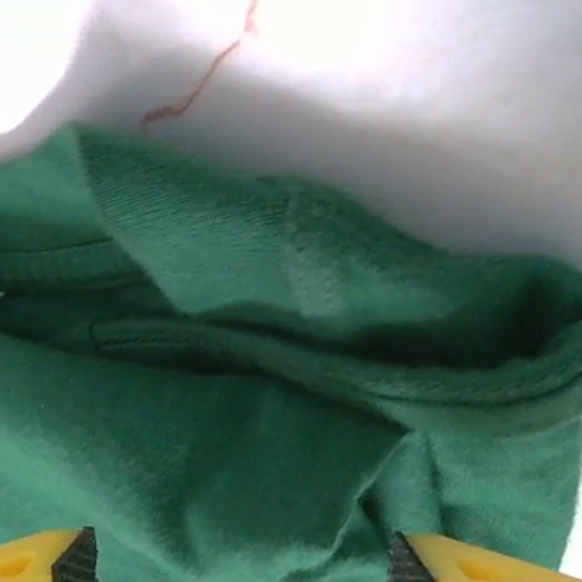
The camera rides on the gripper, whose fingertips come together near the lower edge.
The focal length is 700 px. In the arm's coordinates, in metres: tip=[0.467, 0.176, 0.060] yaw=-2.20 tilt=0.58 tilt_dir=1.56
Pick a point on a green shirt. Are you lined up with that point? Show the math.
Green shirt: at (202, 459)
Going straight down, the gripper lands at: (320, 428)
Offset right in the image ~ -0.016 m
Offset up in the image ~ -0.008 m
Image right, in the arm's axes = (cos(yaw), sin(yaw)) = (cos(-2.20), sin(-2.20)) = (-0.589, -0.808)
Image up, in the arm's axes = (-sin(yaw), cos(yaw)) = (0.808, -0.589)
Move = offset right * image right + offset up * image up = -0.016 * (-0.589, -0.808) + (-0.008) * (0.808, -0.589) = (0.003, 0.018) m
Goal = tip + move = (0.467, 0.176) + (0.003, 0.018) = (0.470, 0.194) m
Length of the move = sqrt(0.003**2 + 0.018**2) = 0.018 m
Lined up (within 0.02 m)? 0.018 < 0.02, so yes
